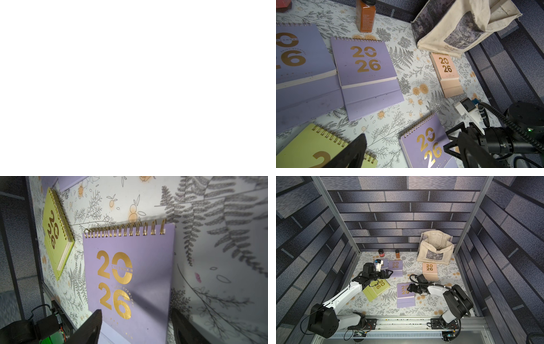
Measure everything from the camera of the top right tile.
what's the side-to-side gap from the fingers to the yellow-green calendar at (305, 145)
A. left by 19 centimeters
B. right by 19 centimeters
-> A.
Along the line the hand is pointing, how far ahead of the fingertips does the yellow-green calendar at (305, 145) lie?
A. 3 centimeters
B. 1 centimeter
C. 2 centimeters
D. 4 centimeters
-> D.
